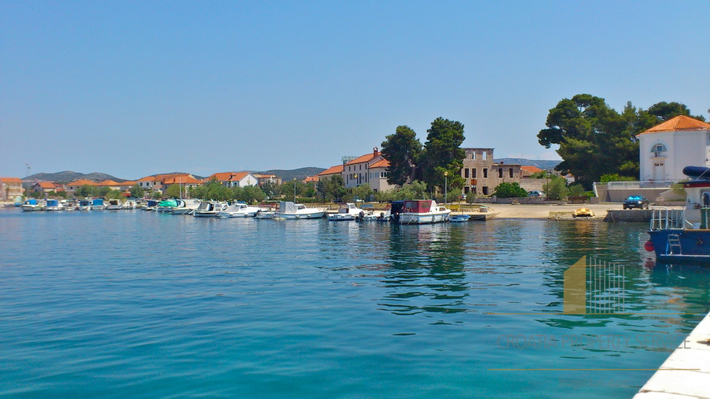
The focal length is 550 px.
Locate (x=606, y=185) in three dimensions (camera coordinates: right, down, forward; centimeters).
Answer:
(3028, -173, 6631)

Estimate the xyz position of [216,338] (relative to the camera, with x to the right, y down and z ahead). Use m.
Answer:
(-2.91, 2.91, 11.56)

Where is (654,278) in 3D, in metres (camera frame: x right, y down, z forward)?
(10.52, 2.79, 19.34)

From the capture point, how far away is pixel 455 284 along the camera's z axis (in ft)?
60.1

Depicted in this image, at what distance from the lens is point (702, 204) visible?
947 inches

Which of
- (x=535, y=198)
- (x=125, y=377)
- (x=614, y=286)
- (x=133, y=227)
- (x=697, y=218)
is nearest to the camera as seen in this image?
(x=125, y=377)

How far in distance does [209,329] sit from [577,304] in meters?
9.56

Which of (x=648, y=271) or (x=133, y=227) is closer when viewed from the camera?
(x=648, y=271)

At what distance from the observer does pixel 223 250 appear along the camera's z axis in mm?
31781

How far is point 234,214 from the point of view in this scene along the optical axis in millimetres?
76250

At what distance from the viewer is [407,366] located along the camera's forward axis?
9492mm

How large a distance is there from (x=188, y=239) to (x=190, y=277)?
20.8m

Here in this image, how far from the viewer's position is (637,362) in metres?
9.75

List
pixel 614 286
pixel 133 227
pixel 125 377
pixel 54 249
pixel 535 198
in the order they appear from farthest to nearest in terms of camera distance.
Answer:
pixel 535 198, pixel 133 227, pixel 54 249, pixel 614 286, pixel 125 377

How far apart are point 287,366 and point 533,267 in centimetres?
1517

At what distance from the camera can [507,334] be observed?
11648mm

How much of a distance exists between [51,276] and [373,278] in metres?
12.4

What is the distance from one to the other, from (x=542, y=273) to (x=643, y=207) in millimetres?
40280

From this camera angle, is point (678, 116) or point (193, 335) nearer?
point (193, 335)

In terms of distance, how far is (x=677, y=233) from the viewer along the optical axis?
21.5 meters

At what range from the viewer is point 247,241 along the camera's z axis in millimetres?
37938

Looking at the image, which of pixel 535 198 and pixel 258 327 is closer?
pixel 258 327

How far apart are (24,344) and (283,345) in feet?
17.9
